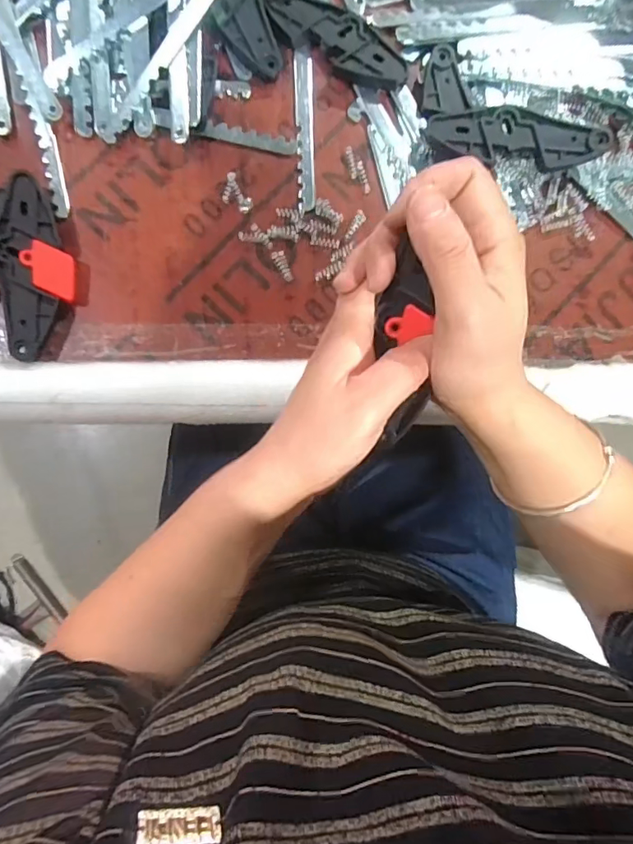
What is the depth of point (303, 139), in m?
0.37
